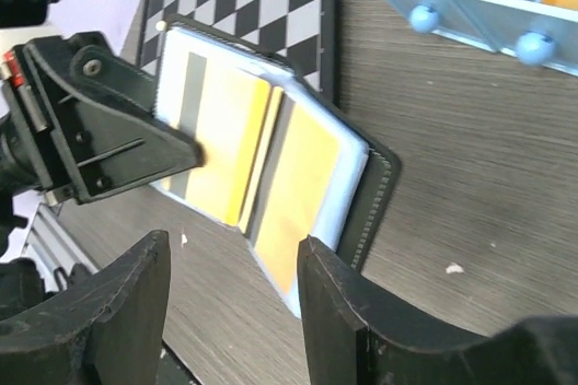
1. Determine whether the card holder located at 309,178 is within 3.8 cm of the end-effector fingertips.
nope
